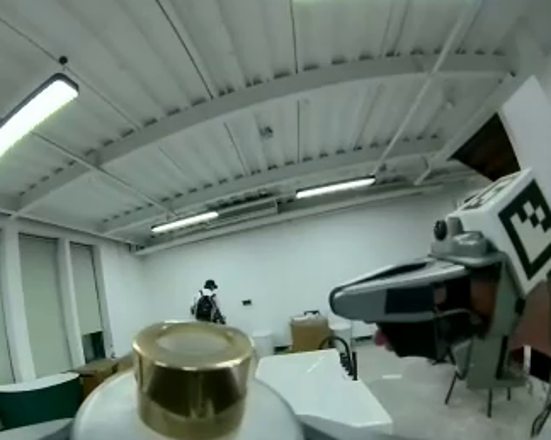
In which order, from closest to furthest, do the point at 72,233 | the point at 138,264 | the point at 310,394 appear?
the point at 310,394 → the point at 72,233 → the point at 138,264

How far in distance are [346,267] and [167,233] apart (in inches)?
157.94

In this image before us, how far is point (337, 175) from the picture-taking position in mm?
5024

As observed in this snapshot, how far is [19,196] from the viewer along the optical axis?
240.0cm

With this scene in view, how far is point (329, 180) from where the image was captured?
16.899ft

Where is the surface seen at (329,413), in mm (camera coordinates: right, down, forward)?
(369, 1023, 1206)

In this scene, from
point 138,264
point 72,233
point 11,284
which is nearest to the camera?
point 11,284

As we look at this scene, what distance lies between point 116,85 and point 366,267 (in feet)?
17.607

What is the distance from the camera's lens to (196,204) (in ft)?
13.763

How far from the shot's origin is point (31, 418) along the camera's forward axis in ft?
4.212

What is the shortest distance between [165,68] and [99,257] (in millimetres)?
3804

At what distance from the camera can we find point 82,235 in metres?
3.817

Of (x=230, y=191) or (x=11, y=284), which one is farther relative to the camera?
(x=230, y=191)

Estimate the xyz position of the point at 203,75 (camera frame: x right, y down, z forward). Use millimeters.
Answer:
(-519, -1229, 2072)

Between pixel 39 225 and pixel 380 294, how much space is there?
4.502m

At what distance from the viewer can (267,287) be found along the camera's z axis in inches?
216.82

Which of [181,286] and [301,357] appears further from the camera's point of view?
[181,286]

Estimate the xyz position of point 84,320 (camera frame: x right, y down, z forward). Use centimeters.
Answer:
(-326.8, 163.9, 336.8)

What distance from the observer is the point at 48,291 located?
281.1 centimetres

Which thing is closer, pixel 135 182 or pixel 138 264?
pixel 135 182

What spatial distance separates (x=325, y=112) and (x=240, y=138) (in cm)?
101.5

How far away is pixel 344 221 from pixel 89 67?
5250 millimetres

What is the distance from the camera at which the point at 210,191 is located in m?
4.193
